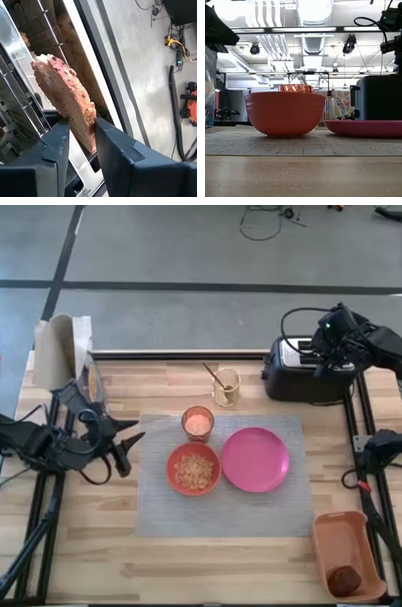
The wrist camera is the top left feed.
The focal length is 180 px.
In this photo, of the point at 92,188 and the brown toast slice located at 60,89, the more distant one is the point at 92,188.
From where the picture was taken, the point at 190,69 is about two thousand eight hundred eighty-two millimetres away.
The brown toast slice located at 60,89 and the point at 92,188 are ninety-one millimetres apart.
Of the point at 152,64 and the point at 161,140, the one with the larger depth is the point at 161,140.
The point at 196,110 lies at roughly two thousand seven hundred seventy-nine millimetres from the camera.
